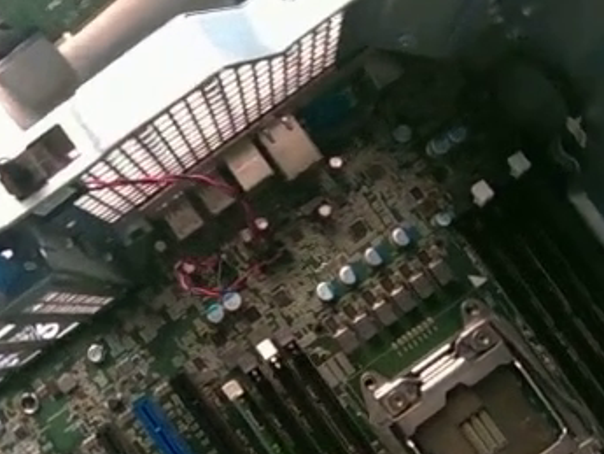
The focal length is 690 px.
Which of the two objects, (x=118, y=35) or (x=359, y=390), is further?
(x=118, y=35)

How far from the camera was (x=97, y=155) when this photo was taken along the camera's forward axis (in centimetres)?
16.6

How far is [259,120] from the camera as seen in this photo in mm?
286

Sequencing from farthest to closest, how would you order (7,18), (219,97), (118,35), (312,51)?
(118,35) > (7,18) > (312,51) > (219,97)

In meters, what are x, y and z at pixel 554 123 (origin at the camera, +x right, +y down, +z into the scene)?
(0.102, -0.041, 0.291)

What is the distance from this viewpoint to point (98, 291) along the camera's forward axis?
268mm

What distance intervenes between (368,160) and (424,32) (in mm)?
79

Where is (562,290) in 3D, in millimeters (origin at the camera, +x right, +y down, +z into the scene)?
(117, 29, 312)

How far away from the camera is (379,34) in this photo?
0.264 metres

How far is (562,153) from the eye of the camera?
29.9cm

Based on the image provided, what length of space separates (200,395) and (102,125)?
163 millimetres

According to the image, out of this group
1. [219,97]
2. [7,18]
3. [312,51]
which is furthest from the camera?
[7,18]

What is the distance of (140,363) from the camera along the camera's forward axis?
1.008 feet

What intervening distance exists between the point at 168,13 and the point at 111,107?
7.83 inches

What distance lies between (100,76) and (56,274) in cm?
6.9

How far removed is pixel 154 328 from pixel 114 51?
0.138 meters

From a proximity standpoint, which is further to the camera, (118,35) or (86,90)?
(118,35)

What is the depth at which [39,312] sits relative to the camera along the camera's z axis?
232mm

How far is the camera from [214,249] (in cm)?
31.3

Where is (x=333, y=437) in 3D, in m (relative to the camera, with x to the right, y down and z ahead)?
(0.014, 0.093, 0.299)

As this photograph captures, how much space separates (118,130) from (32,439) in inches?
7.76

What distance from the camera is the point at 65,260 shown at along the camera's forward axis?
22.2 centimetres

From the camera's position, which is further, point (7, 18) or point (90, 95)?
point (7, 18)
